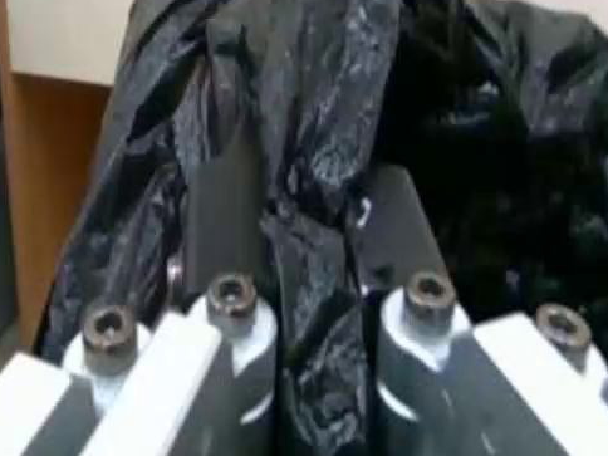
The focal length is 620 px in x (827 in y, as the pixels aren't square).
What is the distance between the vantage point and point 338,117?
11.6cm

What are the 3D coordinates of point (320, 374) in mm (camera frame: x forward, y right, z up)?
(96, 2, -17)

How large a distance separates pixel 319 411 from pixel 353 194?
0.032 meters

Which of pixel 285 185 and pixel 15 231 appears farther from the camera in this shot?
pixel 15 231

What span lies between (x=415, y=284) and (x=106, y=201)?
6.9cm

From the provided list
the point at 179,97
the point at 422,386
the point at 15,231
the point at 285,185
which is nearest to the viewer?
the point at 422,386

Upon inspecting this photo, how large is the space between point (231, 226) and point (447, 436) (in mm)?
42

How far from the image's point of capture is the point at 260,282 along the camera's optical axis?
0.327ft

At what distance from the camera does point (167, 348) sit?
8.2cm

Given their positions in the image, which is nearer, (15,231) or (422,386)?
(422,386)

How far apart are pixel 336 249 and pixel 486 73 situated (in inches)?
2.65

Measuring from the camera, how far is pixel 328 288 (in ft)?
0.331

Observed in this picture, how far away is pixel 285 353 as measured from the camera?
9.6cm

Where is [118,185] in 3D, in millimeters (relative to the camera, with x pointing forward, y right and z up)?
(130, -41, 7)

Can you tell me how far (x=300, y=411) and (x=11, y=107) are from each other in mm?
534

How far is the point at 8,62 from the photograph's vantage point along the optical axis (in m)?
0.523

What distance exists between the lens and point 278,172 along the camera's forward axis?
11.4 centimetres

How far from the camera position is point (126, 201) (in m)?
0.129

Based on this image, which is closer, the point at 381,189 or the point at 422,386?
the point at 422,386

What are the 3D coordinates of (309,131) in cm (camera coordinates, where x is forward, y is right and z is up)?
(11.6, 0.1, 1.4)

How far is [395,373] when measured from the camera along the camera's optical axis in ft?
0.305

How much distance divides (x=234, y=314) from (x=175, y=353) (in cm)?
1.3

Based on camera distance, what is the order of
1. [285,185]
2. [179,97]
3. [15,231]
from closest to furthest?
[285,185]
[179,97]
[15,231]
